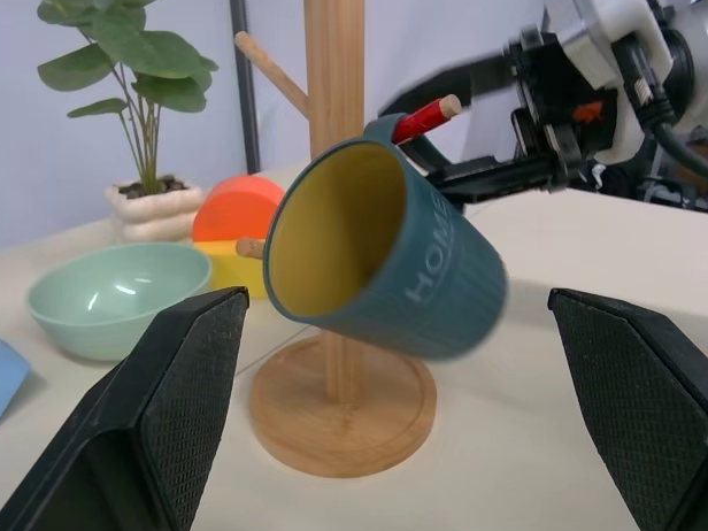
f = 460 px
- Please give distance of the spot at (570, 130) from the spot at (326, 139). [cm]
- 11.6 cm
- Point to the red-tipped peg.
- (426, 118)
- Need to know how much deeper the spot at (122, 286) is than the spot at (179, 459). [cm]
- 34.1 cm
